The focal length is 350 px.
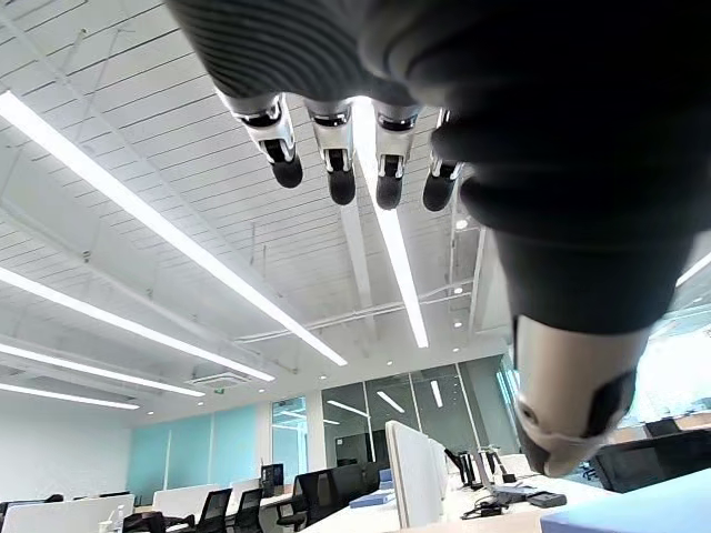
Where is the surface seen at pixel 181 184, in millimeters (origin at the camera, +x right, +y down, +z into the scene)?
(-1410, -787, 2727)

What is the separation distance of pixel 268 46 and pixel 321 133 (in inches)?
3.01

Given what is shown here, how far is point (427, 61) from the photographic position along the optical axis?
0.175 feet

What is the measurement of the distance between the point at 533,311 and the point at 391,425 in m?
0.746

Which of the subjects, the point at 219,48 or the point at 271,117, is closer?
the point at 219,48

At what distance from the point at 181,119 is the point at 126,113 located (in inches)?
12.98

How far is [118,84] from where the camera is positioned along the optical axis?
83.64 inches

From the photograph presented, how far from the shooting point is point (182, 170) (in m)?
2.629

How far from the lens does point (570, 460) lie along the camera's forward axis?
8.3cm

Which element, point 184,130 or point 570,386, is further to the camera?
point 184,130

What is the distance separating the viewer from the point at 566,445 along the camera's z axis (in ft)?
0.259

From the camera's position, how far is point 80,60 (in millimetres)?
1991

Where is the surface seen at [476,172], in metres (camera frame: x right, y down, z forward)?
(0.020, -0.020, 0.061)

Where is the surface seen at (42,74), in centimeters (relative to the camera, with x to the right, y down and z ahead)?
(-185.5, -122.5, 200.1)

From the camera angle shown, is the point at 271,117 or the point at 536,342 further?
the point at 271,117

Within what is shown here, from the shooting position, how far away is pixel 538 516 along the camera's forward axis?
43.3cm

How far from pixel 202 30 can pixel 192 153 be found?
113.36 inches

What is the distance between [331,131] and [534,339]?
11.5cm

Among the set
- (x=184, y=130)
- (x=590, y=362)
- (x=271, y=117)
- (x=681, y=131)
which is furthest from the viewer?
(x=184, y=130)

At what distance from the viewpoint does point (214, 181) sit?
107.57 inches

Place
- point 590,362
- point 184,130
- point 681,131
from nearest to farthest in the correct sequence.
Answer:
point 681,131, point 590,362, point 184,130

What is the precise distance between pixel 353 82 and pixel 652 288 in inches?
2.82

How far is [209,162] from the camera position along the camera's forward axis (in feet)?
8.506
